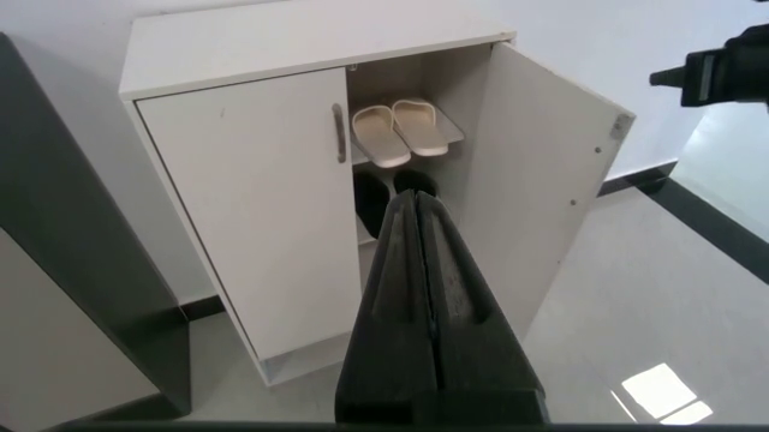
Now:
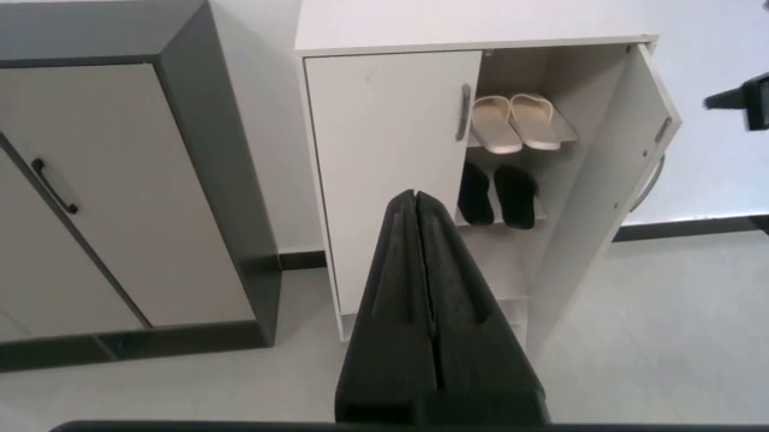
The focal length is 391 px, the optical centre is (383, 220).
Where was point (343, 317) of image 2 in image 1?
[263, 363]
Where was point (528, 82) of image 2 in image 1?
[408, 84]
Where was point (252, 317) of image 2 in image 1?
[156, 390]
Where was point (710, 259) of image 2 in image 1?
[602, 222]
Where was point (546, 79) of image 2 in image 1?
[425, 80]
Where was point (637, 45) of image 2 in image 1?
[499, 42]
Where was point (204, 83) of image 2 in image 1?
[21, 139]
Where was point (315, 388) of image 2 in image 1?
out of view
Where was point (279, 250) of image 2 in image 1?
[179, 301]
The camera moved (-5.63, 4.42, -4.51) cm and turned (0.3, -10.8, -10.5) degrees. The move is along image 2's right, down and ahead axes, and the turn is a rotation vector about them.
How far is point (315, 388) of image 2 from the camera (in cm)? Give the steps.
In image 1: out of view, so can't triangulate
Depth ≈ 89.7 cm
